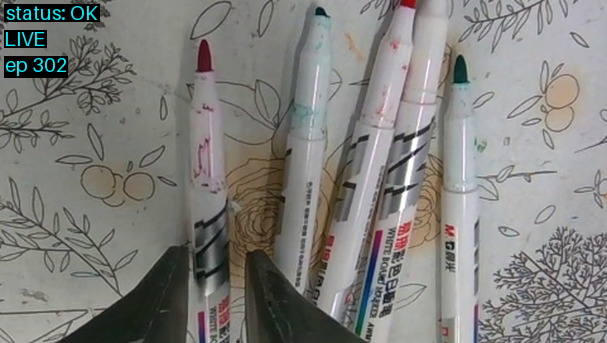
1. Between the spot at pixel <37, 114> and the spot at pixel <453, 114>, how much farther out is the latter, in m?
About 0.024 metres.
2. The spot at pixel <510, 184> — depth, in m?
About 0.171 metres.
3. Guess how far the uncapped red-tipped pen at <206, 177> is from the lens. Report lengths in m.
About 0.138 metres.
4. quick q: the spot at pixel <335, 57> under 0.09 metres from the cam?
No.
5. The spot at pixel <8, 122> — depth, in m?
About 0.124 metres.
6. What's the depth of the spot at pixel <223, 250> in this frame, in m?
About 0.146 metres.
